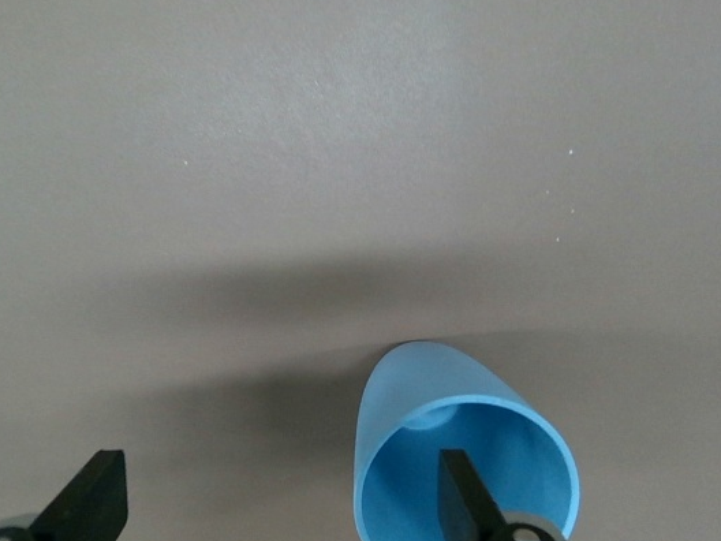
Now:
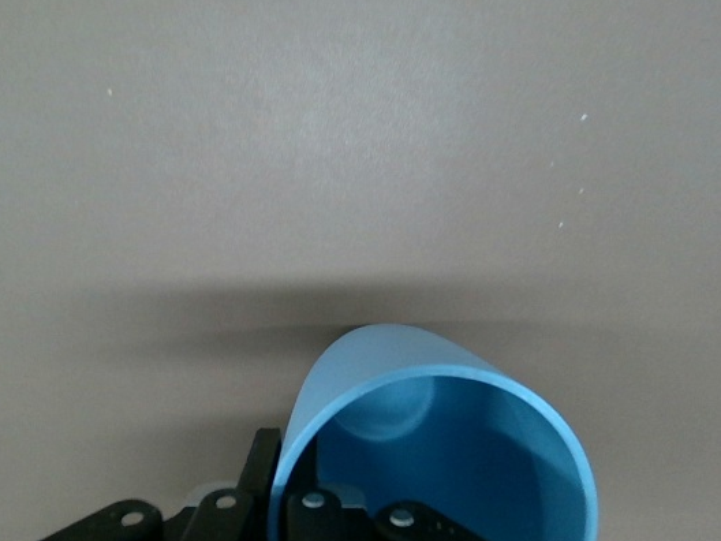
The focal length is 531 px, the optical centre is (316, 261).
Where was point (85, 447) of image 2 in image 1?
[190, 442]
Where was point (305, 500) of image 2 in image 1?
on the gripper
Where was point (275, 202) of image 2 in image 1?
[329, 236]
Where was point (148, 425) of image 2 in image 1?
[239, 421]
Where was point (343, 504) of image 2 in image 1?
on the gripper
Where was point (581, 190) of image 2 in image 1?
[575, 206]
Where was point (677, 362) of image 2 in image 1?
[662, 337]
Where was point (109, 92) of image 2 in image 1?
[190, 159]
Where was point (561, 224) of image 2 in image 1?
[561, 235]
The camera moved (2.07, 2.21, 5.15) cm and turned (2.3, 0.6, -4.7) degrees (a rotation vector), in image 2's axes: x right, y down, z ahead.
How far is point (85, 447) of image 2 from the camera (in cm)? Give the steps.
In image 1: (190, 442)
Lens distortion: small
With the camera's turn undone = (190, 442) rotated by (-2.3, -0.6, 4.7) degrees = (167, 455)
Shift in x = 167 - 85 = 82 px
Pixels from centre = 167 - 316 = -149 px
Depth = (focal length · move right - pixels from centre · move ahead) / shift = (531 · 2.07 - (-149) · 5.15) / 82 = (1099.17 - (-767.35)) / 82 = 1866.52 / 82 = 22.8 cm
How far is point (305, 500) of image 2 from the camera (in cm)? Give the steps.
In image 1: it moves with the camera, so can't triangulate
Depth ≈ 11.8 cm
